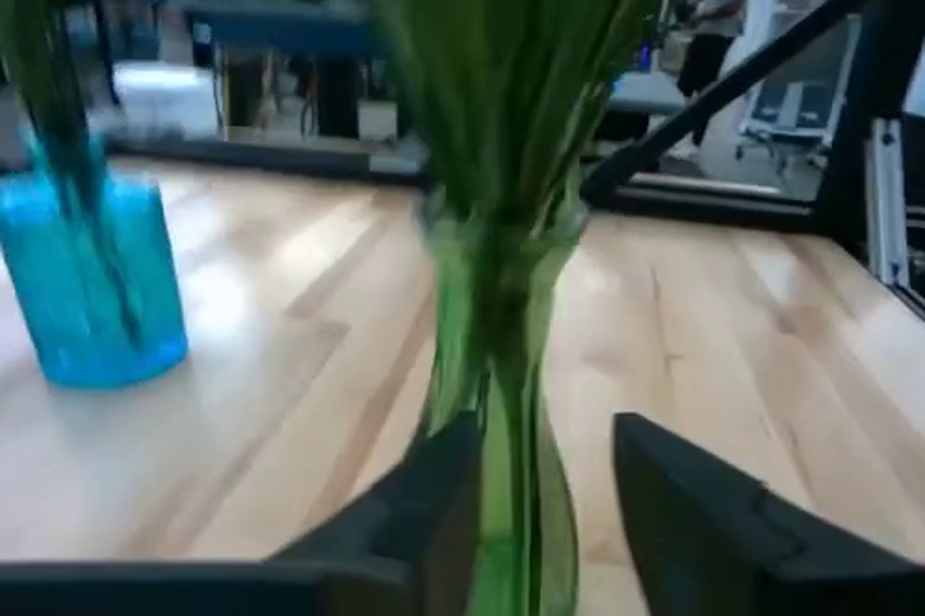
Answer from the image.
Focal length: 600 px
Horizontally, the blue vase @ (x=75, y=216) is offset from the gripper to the left.
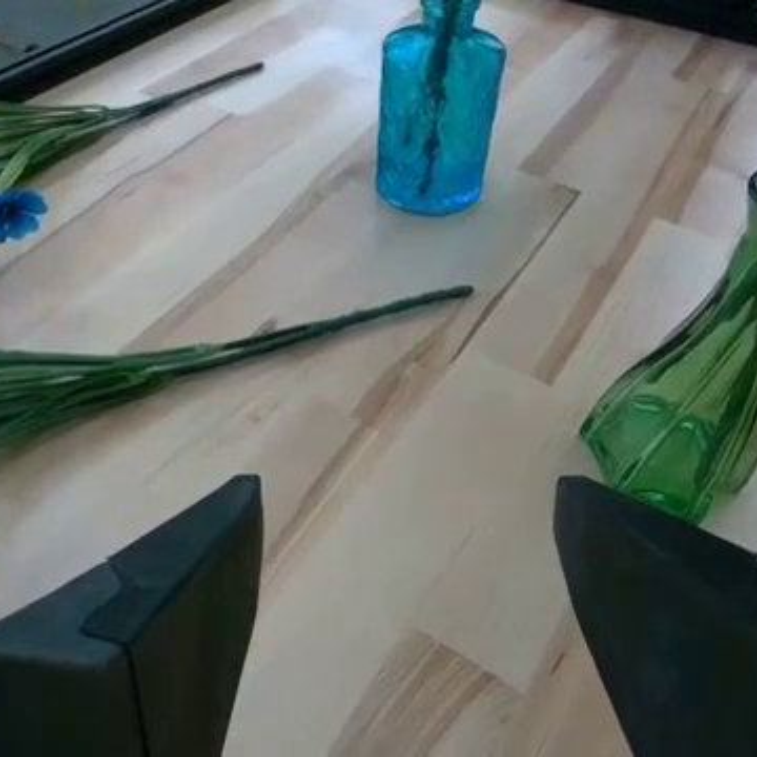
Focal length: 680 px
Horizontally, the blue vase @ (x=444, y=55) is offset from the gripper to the right.
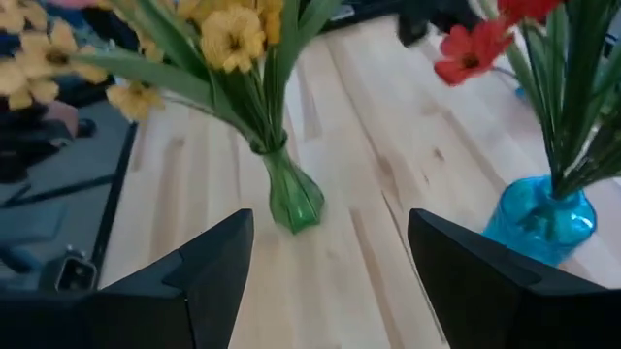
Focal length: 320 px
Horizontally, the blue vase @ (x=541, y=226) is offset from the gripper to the right.
